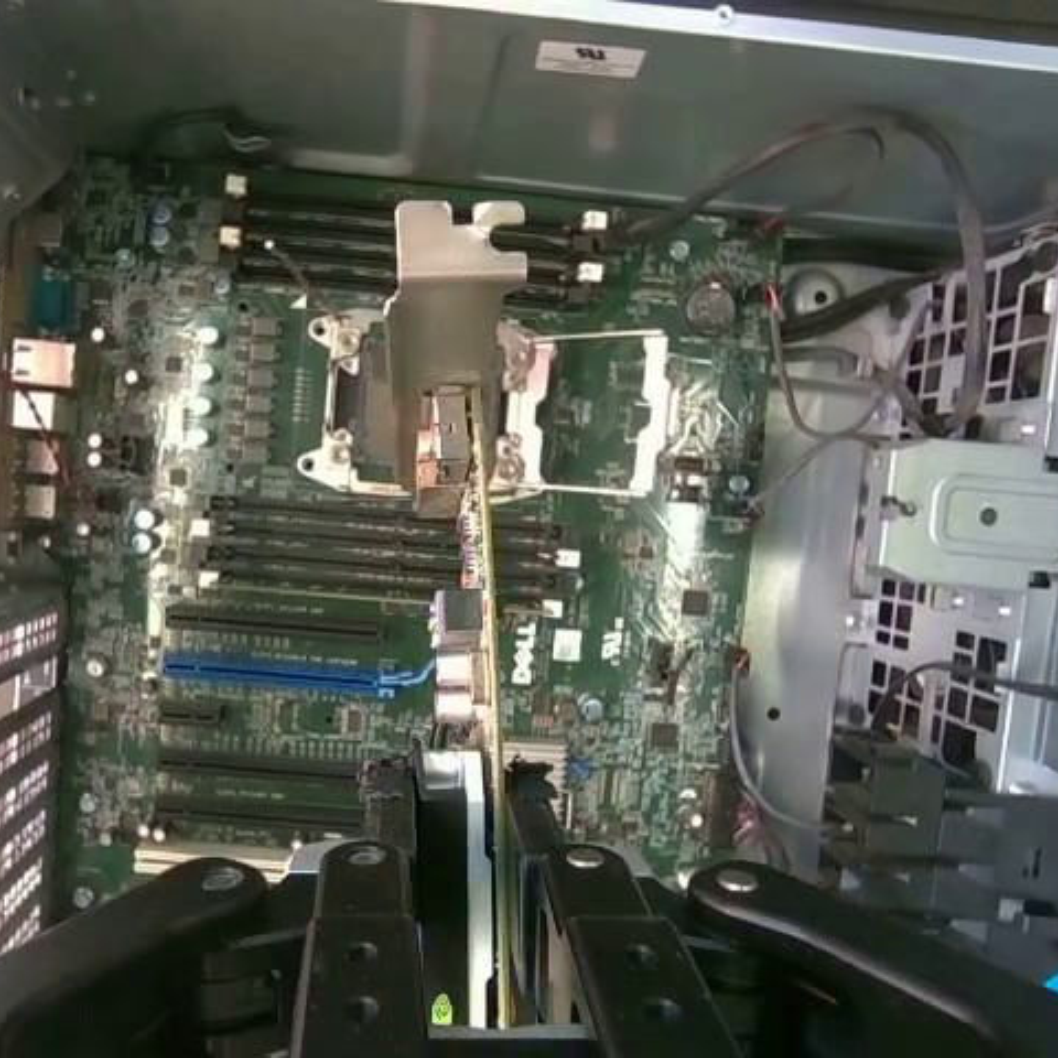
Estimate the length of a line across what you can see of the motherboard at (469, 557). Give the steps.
True size ≈ 29.1 cm
Edge pixels: (55, 529), (746, 576)
Apparent size = √((746 − 55)² + (576 − 529)²) = 693 px
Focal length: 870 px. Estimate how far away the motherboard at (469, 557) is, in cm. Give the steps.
Distance = focal length × true size / apparent size = 870 × 29.1 / 693 = 36.5 cm
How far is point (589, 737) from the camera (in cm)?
37.2
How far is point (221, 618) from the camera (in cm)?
36.3
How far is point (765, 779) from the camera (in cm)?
39.1
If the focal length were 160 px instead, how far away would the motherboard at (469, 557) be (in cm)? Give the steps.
Distance = focal length × true size / apparent size = 160 × 29.1 / 693 = 6.7 cm
